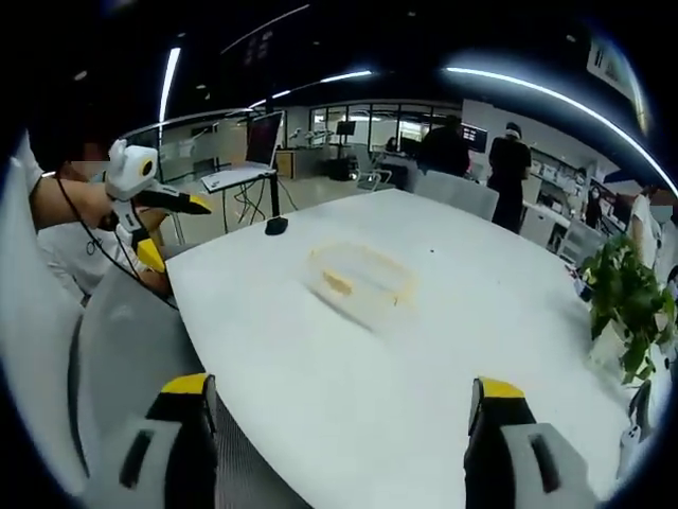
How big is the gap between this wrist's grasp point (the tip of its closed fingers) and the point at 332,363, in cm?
18.7

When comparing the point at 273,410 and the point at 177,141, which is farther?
the point at 177,141

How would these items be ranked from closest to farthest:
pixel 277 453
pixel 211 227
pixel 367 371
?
1. pixel 277 453
2. pixel 367 371
3. pixel 211 227

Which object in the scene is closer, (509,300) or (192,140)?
(509,300)

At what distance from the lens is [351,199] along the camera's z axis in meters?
0.959

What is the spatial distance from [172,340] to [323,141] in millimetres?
6076

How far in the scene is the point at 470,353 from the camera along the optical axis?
306mm

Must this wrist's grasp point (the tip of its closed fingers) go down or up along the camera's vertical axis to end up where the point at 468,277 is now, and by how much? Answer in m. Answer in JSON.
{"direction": "up", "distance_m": 0.036}

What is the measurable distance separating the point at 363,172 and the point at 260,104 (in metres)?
4.117

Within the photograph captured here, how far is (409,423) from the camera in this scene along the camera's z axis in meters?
0.219

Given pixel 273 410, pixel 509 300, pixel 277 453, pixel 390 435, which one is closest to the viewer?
pixel 277 453

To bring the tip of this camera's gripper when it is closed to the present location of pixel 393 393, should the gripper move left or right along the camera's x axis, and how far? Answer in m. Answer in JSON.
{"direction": "right", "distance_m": 0.058}

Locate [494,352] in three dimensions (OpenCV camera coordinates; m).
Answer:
(0.266, 0.144, 0.303)

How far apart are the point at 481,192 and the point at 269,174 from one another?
101.7 cm

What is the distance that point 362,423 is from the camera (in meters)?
0.221

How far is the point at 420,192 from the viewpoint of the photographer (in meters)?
1.158

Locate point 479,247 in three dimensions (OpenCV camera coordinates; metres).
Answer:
(0.467, -0.075, 0.650)

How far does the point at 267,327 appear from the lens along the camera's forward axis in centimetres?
34.3

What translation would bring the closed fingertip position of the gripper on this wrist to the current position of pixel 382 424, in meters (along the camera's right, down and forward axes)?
(0.039, 0.132, 0.092)

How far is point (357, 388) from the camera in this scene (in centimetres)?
26.4

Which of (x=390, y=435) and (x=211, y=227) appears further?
(x=211, y=227)

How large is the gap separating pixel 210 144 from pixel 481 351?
242.32 inches

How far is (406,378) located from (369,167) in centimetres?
309.2

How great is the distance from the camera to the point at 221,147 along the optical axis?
443.5cm

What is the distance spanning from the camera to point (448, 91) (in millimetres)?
3243

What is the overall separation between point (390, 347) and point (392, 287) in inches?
5.97

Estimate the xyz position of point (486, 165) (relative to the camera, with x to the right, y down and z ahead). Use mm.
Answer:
(2651, -1889, 3110)
